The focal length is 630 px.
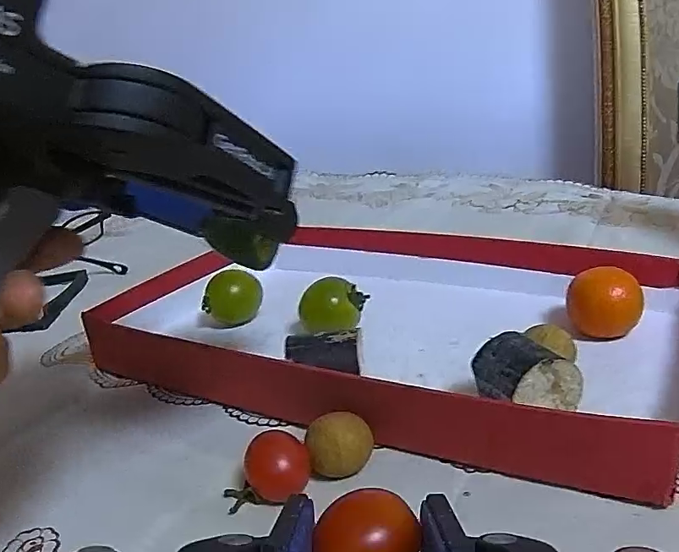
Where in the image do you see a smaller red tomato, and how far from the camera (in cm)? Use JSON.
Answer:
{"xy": [276, 466], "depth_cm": 22.2}

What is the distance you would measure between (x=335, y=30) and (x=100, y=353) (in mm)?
902

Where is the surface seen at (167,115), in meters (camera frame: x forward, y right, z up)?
(0.153, -0.044, 0.041)

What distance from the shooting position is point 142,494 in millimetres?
233

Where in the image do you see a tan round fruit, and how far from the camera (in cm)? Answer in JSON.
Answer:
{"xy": [340, 445], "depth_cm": 22.8}

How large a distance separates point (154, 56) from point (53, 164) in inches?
46.75

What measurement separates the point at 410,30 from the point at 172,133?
988 millimetres

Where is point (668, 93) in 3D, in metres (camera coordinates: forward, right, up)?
(0.845, 0.493, 0.294)

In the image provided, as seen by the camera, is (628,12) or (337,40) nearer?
(628,12)

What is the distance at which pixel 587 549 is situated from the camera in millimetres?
179

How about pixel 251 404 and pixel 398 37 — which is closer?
pixel 251 404

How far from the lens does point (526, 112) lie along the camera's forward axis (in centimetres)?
102.5

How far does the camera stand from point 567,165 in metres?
1.028

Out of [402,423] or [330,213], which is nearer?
[402,423]

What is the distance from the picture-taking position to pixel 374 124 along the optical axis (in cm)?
112.3

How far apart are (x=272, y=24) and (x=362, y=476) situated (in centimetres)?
105.6

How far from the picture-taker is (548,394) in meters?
0.241

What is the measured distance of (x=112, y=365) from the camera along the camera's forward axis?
1.108 ft

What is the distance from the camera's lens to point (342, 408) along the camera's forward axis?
0.250 m

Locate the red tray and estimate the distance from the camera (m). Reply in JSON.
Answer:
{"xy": [509, 443], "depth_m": 0.214}
